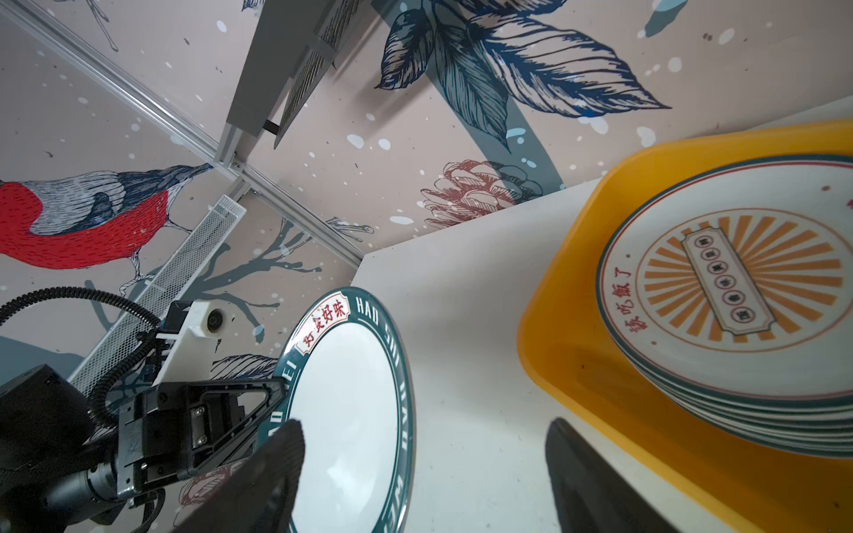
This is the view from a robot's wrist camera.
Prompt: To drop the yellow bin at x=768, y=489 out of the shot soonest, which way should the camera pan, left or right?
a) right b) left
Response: b)

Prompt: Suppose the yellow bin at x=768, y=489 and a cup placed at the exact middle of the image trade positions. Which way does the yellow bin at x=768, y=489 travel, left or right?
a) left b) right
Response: a)

